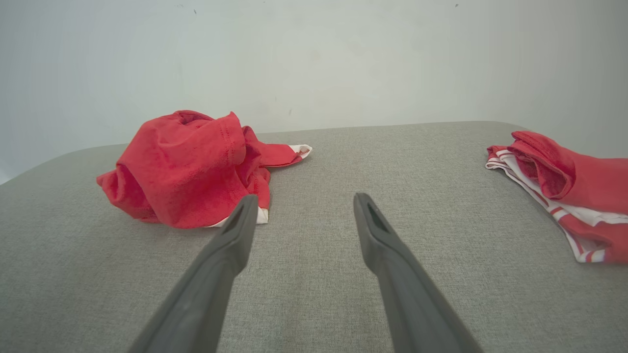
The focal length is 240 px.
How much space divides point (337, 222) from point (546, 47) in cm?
65.6

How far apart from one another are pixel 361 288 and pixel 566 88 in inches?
28.87

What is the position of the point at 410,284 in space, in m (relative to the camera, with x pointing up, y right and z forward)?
(-0.026, 0.027, 0.069)

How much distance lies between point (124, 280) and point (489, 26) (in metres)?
0.75

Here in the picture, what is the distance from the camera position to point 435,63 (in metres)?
0.54

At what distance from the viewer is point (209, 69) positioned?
59.3 centimetres

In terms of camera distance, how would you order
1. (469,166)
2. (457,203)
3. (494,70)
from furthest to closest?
1. (494,70)
2. (469,166)
3. (457,203)

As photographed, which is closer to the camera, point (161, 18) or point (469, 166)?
point (469, 166)

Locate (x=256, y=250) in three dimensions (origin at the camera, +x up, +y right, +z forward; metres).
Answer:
(-0.050, -0.054, 0.220)

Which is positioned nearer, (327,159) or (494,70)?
(327,159)

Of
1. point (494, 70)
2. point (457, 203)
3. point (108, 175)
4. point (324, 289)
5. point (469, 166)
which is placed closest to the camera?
point (324, 289)

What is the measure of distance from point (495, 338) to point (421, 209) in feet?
0.40

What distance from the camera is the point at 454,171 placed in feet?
0.96

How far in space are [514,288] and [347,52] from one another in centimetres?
55.2

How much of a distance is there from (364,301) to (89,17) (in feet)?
2.86

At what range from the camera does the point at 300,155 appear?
0.34 meters

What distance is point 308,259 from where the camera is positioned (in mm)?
209

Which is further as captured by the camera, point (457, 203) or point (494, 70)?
point (494, 70)

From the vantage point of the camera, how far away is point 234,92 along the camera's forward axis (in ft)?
2.02

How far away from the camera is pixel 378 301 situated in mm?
176

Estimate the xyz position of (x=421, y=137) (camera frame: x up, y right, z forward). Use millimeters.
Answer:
(96, 174, 393)

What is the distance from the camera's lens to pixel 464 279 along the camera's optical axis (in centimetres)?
18.2

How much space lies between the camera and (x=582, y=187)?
0.20 meters
